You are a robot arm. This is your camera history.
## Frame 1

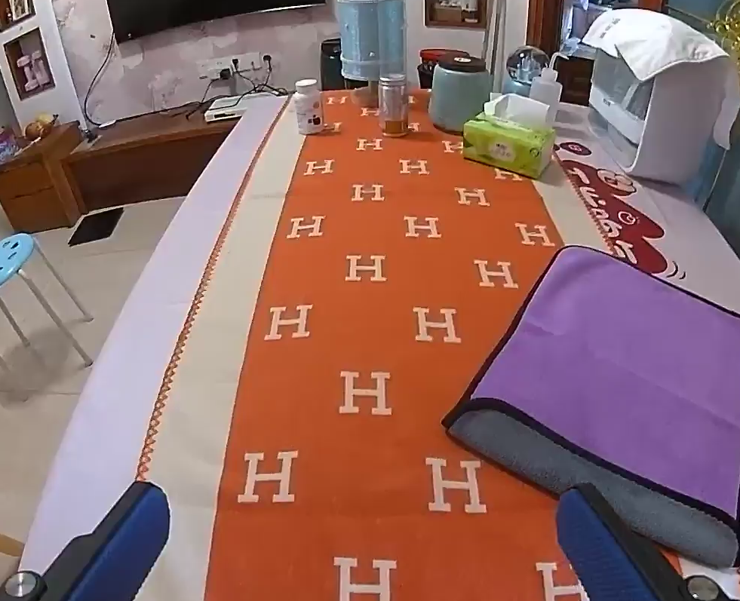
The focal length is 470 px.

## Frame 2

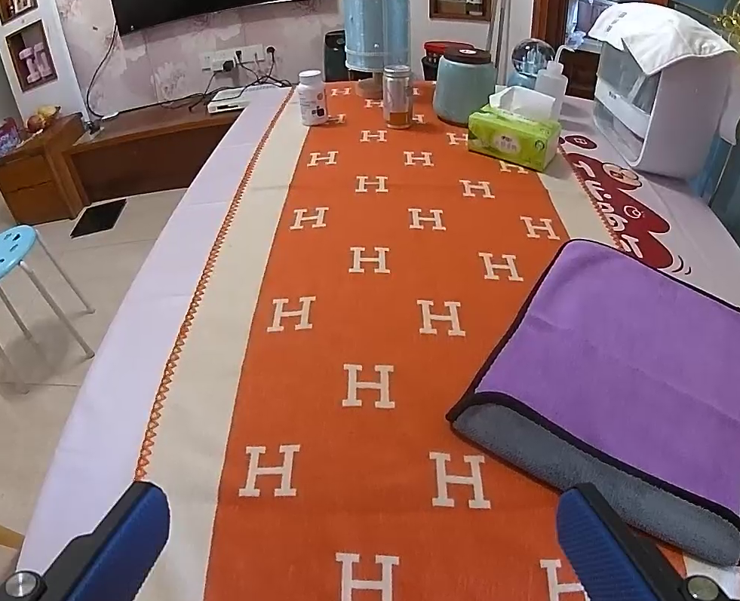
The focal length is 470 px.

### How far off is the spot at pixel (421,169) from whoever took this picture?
678 millimetres.

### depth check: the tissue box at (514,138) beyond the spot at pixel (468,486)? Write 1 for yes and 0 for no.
1

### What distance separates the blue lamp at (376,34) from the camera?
807 millimetres.

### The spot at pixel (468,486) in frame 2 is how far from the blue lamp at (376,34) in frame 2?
823 millimetres.

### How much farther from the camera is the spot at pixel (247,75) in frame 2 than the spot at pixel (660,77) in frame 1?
1564 millimetres.

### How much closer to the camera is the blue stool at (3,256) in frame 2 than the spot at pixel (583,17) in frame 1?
341 millimetres.

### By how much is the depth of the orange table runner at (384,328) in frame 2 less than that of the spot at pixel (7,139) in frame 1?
1345 millimetres.

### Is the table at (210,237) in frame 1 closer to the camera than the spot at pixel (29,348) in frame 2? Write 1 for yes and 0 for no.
1

